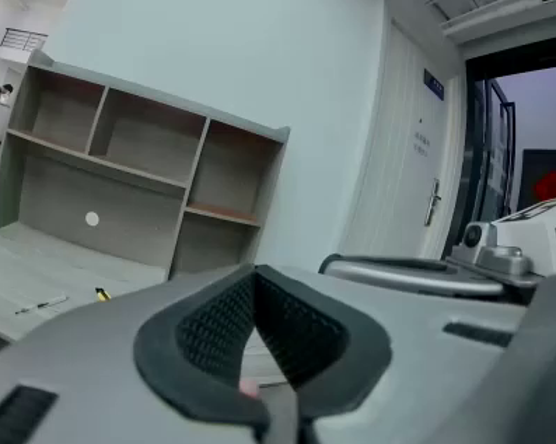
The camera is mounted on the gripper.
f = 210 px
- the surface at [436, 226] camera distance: 1474 mm
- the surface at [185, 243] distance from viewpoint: 743 mm
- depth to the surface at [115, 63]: 448 mm
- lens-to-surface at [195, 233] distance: 746 mm
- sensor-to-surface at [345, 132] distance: 882 mm
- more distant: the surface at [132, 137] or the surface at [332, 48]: The surface at [332, 48]
